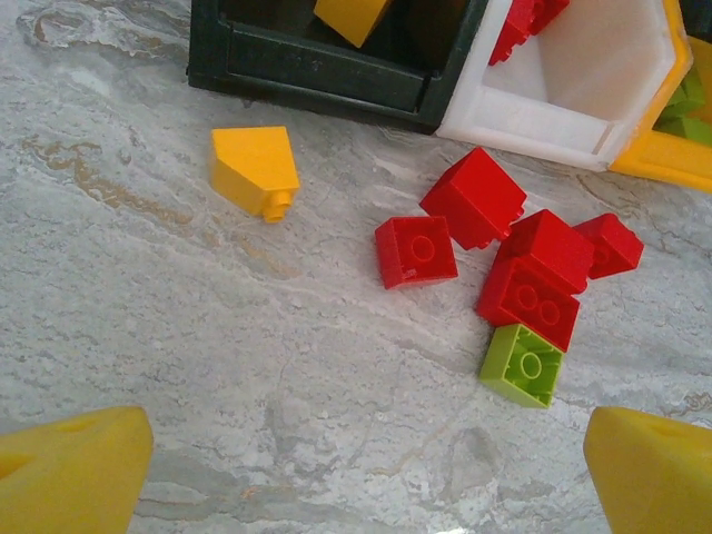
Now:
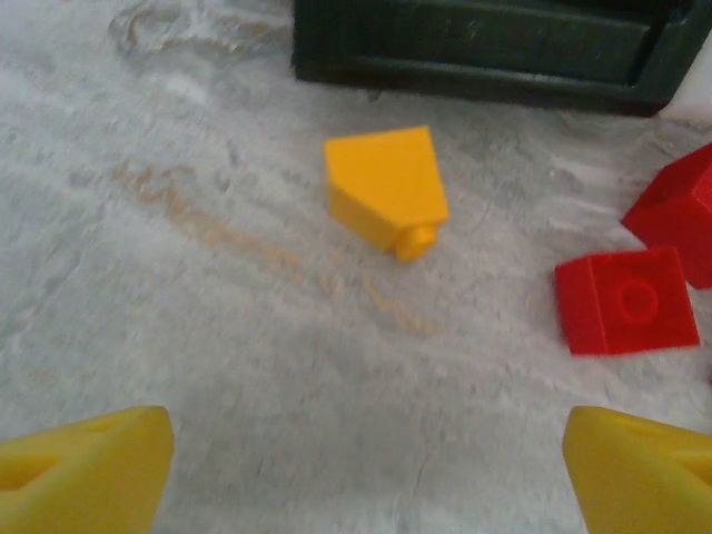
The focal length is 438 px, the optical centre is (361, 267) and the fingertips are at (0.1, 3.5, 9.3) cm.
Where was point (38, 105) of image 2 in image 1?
out of view
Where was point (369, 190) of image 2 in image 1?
[244, 165]
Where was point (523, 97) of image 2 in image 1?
[353, 114]
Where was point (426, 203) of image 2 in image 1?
[285, 177]
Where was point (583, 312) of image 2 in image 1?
[390, 256]
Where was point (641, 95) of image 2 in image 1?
[422, 119]
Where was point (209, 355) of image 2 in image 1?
[114, 290]
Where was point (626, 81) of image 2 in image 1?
[413, 110]
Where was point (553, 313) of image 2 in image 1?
[375, 263]
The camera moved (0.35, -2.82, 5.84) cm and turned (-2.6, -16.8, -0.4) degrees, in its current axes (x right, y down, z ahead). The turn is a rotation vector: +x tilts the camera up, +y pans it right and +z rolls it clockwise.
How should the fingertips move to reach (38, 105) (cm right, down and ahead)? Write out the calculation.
Match in image 1: out of view, so can't triangulate
Depth ≈ 15.0 cm
Right of the camera ≈ -11.2 cm
Down from the camera ≈ -5.7 cm
From the fingertips = (right, down, depth) - fingertips = (-11.2, -5.7, 15.0) - (0.1, 3.5, 9.3) = (-11.3, -9.2, 5.7) cm
Would the fingertips close on that exact spot? no
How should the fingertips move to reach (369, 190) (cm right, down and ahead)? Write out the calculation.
Match in image 1: (244, 165)
Lens distortion: small
Corrected for the turn = (244, 165) rotated by (2.6, 16.8, 0.4) degrees = (375, 147)
Parallax in y = 147 - 190 = -43 px
Pixels from centre = 147 - 267 = -120 px
Depth = (focal length · move down - pixels from centre · move ahead) / parallax = (438 · (-2.82) - (-120) · 5.84) / (-43) = (-1235.16 - (-700.8)) / (-43) = -534.36 / (-43) = 12.4 cm
Right of the camera = (x - centre x) · depth / focal length = (369 - 361) · 12.4 / 438 = 0.2 cm
Down from the camera = (y - centre y) · depth / focal length = (190 - 267) · 12.4 / 438 = -2.2 cm
From the fingertips = (right, down, depth) - fingertips = (0.2, -2.2, 12.4) - (0.1, 3.5, 9.3) = (0.1, -5.7, 3.1) cm
Would the fingertips close on that exact spot? no
